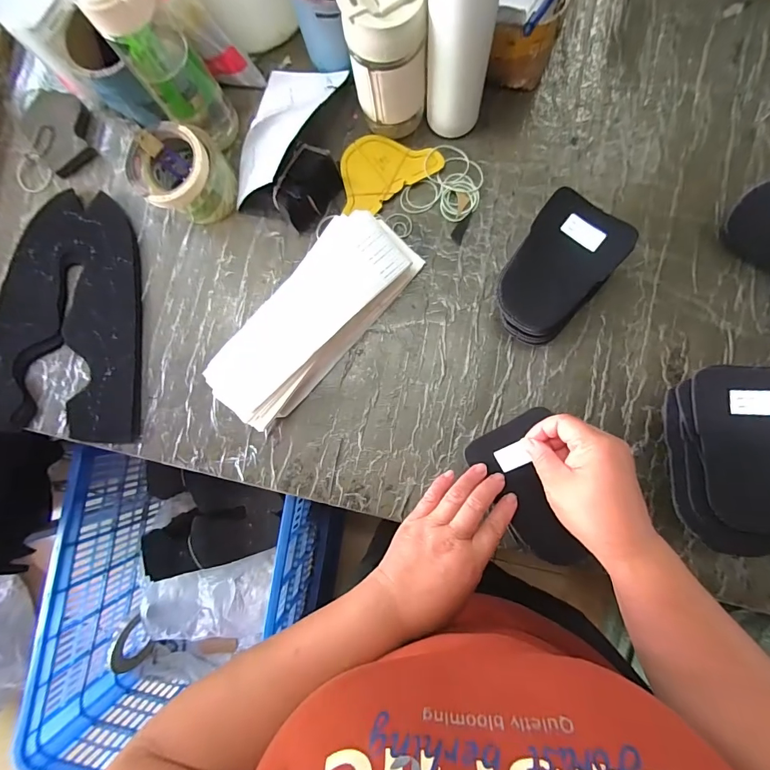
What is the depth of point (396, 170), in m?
0.50
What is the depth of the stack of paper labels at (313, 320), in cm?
48.4
